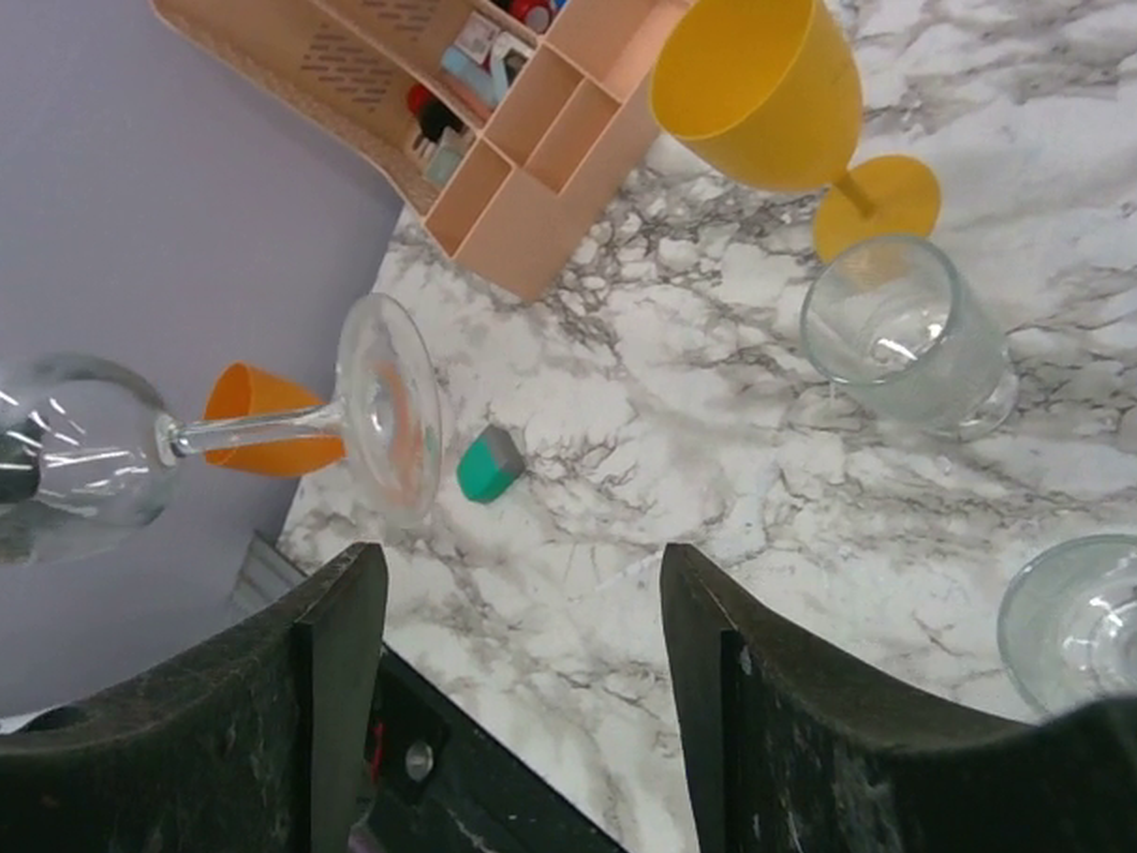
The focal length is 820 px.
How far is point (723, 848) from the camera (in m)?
0.097
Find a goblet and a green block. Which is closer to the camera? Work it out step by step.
Goblet: at (6, 463), depth ≈ 24.3 cm
Green block: at (493, 467), depth ≈ 61.5 cm
Compare the depths: 24.3 < 61.5
Answer: goblet
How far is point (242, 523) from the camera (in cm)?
87.5
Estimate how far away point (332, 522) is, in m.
0.792
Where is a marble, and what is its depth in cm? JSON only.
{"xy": [1121, 126], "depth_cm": 39.5}
